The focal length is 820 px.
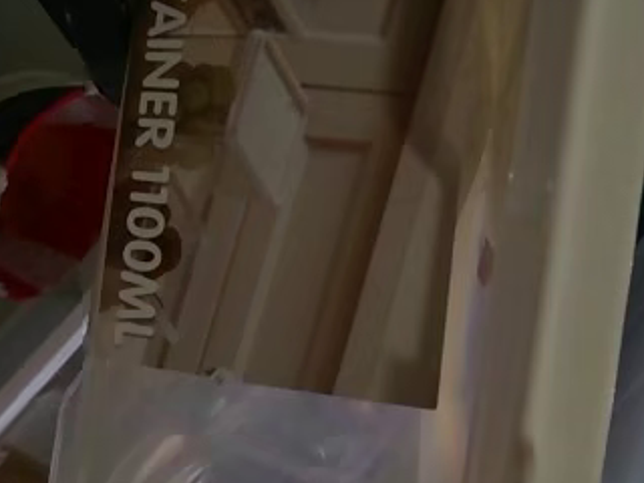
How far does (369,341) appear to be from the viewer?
0.311 ft

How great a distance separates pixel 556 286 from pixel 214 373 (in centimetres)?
4.8

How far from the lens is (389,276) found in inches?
3.68

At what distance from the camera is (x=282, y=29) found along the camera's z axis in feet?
0.279

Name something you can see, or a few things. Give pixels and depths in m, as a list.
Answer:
- container [316,232]: 0.093 m

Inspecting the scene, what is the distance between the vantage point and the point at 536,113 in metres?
0.067

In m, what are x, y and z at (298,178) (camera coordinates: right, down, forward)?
(-0.003, -0.007, 0.091)

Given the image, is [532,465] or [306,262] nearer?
[532,465]

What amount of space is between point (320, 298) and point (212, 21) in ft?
0.110

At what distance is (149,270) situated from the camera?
9.5 cm

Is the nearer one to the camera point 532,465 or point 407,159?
point 532,465

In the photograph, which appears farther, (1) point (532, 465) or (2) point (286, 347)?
(2) point (286, 347)

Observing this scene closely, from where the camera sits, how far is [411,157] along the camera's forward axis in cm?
9.0

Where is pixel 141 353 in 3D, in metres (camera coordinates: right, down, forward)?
(-0.022, 0.013, 0.098)

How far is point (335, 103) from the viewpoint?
8.9 centimetres

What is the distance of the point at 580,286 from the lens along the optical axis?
0.208 feet

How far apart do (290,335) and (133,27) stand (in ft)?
0.128
